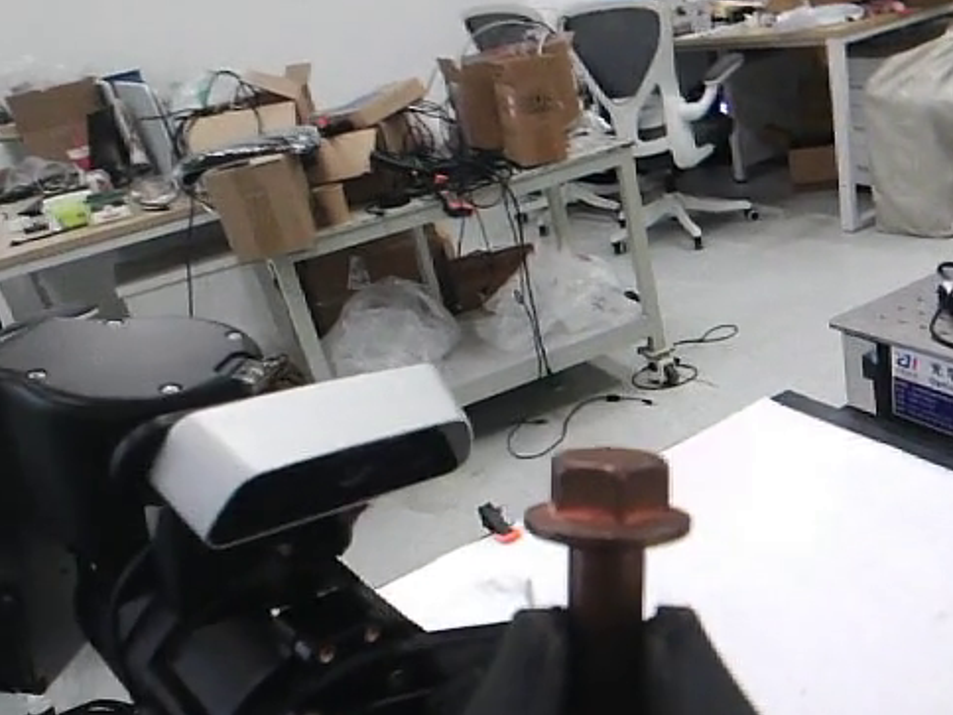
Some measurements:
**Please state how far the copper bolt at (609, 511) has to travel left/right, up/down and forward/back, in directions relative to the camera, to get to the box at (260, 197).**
left: 817mm, then up: 537mm, then forward: 2183mm

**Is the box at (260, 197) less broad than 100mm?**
no

